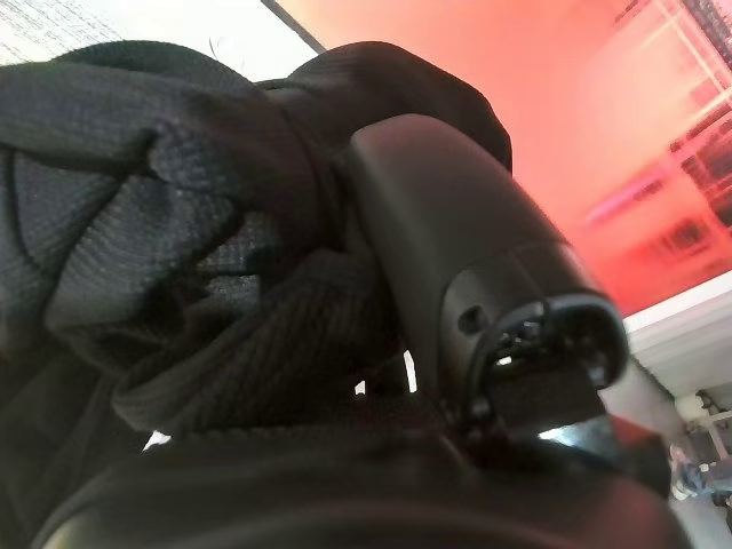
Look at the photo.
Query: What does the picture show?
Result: A close-up of bunched dark fabric beside a black gripper part, with a bright red surface behind them.
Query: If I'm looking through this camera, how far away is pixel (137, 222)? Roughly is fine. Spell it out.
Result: Sixty-four millimetres.
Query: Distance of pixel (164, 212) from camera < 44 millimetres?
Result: Nope.
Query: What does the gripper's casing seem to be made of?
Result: Black plastic, it seems
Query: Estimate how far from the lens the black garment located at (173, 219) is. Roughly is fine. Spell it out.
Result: Sixty-three millimetres.
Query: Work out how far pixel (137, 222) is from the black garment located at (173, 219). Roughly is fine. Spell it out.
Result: Seven millimetres.
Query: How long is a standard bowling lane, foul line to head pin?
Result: 60 feet (about 18.3 m)
